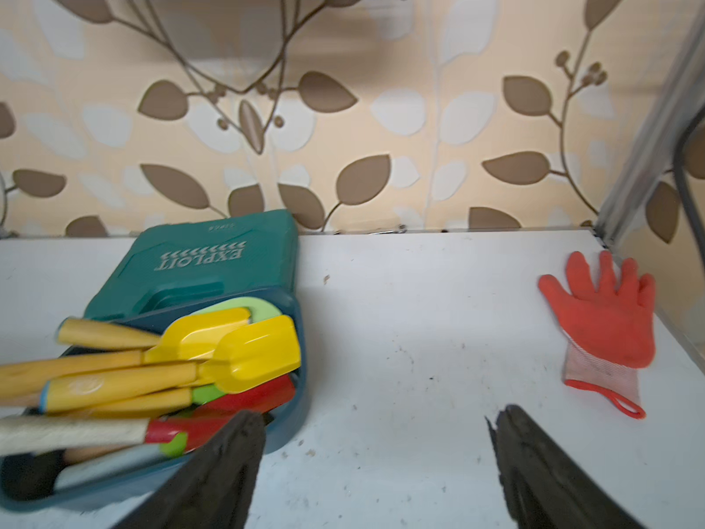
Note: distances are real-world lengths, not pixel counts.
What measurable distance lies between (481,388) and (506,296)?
0.142m

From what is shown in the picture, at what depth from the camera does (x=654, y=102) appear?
14.70 inches

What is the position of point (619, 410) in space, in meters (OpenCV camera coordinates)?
(0.266, 0.136, 0.280)

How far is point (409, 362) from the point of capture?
1.136 feet

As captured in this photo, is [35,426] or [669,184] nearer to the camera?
[35,426]

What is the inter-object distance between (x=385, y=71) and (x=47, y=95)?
0.491m

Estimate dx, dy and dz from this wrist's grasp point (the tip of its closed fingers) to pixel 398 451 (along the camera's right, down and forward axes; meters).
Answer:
(0.037, 0.116, 0.185)

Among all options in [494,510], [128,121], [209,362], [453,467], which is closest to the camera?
[494,510]

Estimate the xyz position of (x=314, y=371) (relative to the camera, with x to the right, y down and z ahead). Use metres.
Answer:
(-0.043, 0.116, 0.352)

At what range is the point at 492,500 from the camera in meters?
0.246

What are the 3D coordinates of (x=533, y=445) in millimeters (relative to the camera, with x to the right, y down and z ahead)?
(46, 43, 73)

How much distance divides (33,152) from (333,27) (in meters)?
0.529

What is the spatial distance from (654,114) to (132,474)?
697mm

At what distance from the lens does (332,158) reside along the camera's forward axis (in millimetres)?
466

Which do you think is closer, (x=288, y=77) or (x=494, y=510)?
(x=494, y=510)

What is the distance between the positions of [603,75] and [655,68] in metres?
0.064

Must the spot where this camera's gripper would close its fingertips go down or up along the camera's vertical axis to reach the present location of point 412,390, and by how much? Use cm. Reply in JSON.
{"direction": "down", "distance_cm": 7.9}

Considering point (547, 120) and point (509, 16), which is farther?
point (547, 120)

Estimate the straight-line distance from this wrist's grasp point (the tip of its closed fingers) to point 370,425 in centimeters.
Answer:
23.0

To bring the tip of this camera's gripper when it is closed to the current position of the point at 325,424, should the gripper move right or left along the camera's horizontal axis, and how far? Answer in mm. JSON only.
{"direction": "left", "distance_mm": 33}

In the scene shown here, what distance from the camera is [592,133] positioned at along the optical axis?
413mm

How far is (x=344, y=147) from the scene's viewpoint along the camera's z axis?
45.3cm

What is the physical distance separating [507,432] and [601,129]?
0.512 metres

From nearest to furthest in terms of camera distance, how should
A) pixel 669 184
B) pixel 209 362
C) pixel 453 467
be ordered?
1. pixel 453 467
2. pixel 209 362
3. pixel 669 184

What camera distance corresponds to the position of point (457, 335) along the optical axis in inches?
14.31

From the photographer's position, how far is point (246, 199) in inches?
20.43

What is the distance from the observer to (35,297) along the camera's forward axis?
0.499 metres
